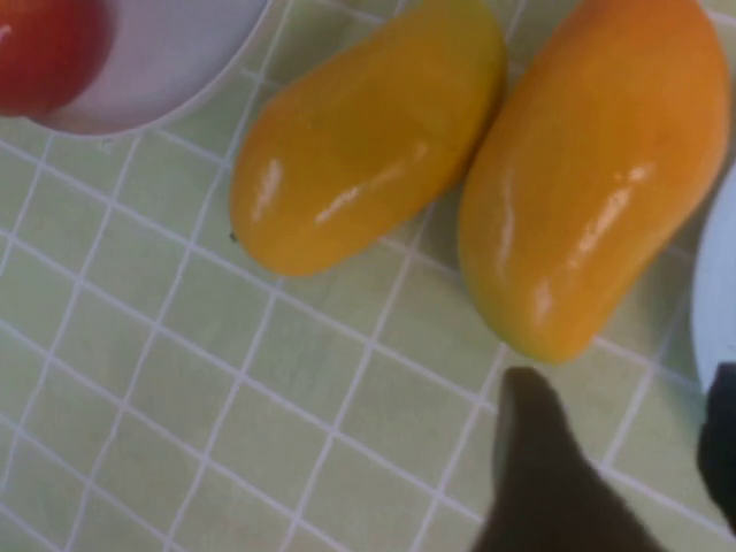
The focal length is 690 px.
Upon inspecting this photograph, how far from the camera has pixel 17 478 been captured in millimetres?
333

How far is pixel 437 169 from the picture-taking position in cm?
24.5

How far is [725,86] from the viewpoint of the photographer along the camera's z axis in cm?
21.5

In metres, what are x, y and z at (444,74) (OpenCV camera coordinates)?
(0.029, -0.070, 0.232)

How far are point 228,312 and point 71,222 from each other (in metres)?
0.093

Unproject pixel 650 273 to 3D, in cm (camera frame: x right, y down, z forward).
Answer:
(10.4, -0.4, 24.8)

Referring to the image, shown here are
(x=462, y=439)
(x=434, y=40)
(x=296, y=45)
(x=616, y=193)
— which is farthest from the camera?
(x=296, y=45)

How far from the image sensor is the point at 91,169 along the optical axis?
326mm

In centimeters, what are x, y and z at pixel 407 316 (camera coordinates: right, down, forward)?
(2.0, 1.3, 27.5)

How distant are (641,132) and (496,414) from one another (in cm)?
11.4

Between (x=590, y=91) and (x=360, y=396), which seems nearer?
(x=590, y=91)

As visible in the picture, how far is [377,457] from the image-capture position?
0.909 feet

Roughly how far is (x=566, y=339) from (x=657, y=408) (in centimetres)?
4.9

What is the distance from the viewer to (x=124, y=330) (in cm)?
31.7

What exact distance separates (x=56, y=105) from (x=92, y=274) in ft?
0.256

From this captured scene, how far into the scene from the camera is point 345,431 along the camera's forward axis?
0.925 feet

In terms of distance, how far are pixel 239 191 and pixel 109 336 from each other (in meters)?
0.112

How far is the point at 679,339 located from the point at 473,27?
5.13 inches

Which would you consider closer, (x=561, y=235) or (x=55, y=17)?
(x=561, y=235)

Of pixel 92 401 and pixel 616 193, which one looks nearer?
pixel 616 193

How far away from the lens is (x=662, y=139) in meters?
0.207

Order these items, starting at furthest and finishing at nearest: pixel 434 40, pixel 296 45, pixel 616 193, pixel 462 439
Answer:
1. pixel 296 45
2. pixel 462 439
3. pixel 434 40
4. pixel 616 193

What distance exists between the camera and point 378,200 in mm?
245
